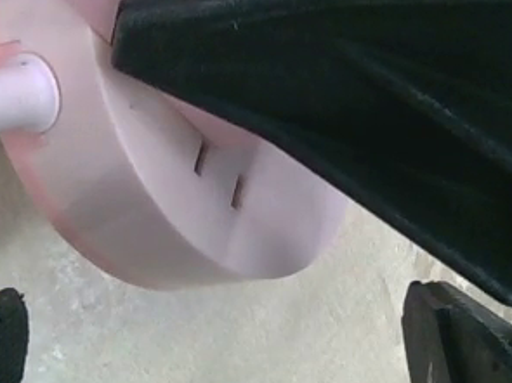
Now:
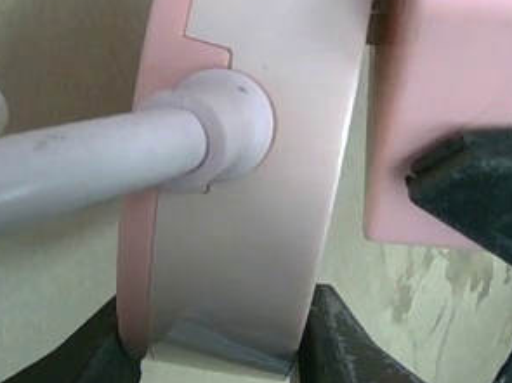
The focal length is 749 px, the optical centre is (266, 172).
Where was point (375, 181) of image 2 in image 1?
moved
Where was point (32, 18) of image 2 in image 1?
out of view
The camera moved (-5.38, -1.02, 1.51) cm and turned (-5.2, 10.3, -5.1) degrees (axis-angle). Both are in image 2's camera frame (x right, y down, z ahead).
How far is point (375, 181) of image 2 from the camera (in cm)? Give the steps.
Same point in image 1: it moved, so can't triangulate
Depth by eye ≈ 10.5 cm
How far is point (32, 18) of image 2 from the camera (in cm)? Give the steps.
Same point in image 1: out of view, so can't triangulate
Depth by eye ≈ 16.6 cm
